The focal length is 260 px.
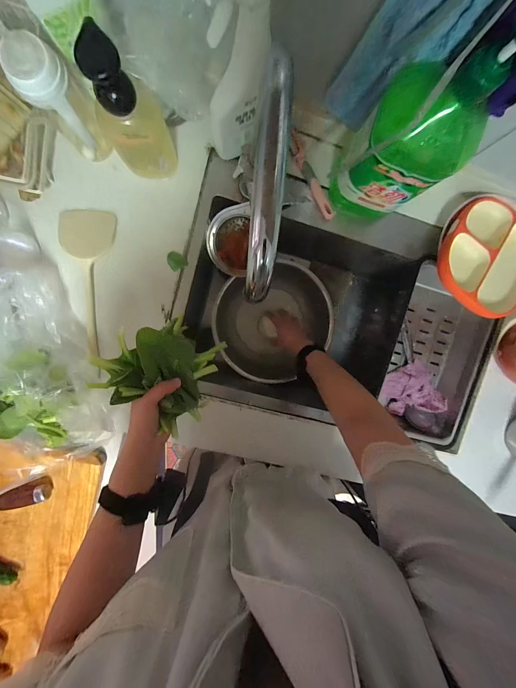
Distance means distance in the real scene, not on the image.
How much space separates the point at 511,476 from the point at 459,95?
72.1 cm

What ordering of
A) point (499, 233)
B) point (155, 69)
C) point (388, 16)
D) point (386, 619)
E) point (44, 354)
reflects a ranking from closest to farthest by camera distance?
point (386, 619) → point (388, 16) → point (155, 69) → point (44, 354) → point (499, 233)

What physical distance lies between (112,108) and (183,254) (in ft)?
0.685

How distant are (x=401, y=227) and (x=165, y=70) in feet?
1.549

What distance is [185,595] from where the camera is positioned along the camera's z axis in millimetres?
212

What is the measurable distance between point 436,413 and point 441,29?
62.5 cm

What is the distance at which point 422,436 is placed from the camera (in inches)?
23.79

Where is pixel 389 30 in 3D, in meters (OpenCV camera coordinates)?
(0.150, -0.357, 0.300)

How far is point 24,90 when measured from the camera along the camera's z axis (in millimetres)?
314

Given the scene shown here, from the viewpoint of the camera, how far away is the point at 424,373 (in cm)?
59.8

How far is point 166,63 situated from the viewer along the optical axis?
0.353 metres

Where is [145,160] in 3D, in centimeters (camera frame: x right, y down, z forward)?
(-17.8, -28.9, 41.6)

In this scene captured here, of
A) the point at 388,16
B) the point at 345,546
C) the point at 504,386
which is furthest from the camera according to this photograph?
the point at 504,386

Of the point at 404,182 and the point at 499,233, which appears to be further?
the point at 499,233

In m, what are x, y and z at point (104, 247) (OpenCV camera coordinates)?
(-0.270, -0.169, 0.464)

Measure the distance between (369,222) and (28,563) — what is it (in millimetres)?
922

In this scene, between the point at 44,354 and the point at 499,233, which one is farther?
the point at 499,233

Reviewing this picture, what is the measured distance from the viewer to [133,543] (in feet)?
1.116

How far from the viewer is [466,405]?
1.878 feet

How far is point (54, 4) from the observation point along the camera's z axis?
287 mm

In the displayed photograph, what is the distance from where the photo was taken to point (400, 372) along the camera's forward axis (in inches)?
23.97

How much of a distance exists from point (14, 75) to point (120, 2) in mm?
150

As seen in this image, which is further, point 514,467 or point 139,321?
point 514,467
